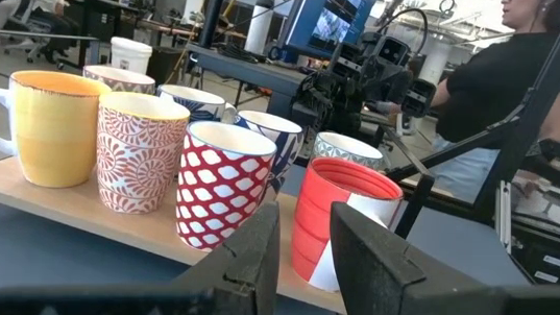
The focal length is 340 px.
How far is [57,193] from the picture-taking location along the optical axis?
1.069 feet

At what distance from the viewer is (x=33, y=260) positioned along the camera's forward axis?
0.29 metres

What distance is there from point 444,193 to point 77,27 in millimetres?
3776

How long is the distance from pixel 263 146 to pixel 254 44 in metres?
1.08

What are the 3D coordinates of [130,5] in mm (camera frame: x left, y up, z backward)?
(1579, 1607, -3522)

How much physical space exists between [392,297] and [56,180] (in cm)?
36.0

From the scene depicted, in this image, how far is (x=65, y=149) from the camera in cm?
31.6

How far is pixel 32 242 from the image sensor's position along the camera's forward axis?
31.5 centimetres

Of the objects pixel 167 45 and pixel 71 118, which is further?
pixel 167 45

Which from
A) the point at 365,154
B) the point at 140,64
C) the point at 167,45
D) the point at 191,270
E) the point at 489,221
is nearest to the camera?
the point at 191,270

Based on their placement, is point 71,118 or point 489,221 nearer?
point 71,118

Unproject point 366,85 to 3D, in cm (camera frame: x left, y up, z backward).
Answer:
(-14.1, 11.8, -55.1)

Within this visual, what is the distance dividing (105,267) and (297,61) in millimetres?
1030

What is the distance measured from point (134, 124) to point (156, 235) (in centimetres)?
10.4

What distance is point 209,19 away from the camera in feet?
3.73

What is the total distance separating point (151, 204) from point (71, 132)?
10.0cm

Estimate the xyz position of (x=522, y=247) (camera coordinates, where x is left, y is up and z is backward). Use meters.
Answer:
(-0.586, -0.217, -0.814)

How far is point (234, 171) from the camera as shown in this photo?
27.5 cm

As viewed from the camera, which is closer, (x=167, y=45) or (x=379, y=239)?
(x=379, y=239)

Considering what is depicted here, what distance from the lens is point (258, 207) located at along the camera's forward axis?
31.5 centimetres

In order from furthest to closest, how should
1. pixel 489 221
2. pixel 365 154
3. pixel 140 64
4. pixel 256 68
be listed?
1. pixel 140 64
2. pixel 256 68
3. pixel 489 221
4. pixel 365 154

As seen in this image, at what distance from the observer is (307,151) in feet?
2.46

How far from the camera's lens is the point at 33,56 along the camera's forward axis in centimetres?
350.1
